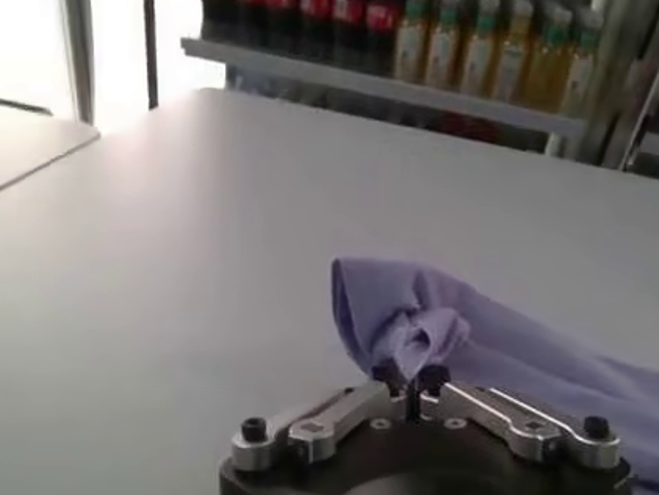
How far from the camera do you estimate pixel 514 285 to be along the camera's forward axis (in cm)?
36.1

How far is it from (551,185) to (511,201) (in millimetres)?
80

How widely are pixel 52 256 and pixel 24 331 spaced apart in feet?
0.22

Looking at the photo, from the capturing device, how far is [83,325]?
281mm

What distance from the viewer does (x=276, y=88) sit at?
4.337 ft

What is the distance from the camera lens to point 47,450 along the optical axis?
0.720 feet

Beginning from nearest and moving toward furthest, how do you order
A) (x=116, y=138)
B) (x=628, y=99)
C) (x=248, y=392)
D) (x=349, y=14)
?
(x=248, y=392), (x=116, y=138), (x=628, y=99), (x=349, y=14)

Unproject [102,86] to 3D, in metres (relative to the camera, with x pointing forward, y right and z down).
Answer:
(1.968, -0.827, -0.588)

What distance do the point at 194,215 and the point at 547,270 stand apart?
10.56 inches

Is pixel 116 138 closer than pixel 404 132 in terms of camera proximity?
Yes

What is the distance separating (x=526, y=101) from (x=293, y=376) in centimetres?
99.8

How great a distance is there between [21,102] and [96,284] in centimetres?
213.5

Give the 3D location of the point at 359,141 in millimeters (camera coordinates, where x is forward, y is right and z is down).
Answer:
(554, 33, -113)

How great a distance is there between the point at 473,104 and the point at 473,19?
168 mm

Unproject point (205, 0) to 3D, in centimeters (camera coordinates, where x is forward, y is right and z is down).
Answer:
(111.3, -25.8, -52.0)

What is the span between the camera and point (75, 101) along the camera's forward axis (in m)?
1.98

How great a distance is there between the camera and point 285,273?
34.0 cm

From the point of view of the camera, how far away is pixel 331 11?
106.7 cm

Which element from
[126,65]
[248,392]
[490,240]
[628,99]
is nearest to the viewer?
[248,392]

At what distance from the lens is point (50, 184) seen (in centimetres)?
39.7

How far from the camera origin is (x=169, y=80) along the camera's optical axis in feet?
5.97

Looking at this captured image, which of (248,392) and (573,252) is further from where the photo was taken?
(573,252)

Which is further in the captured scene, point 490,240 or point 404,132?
point 404,132
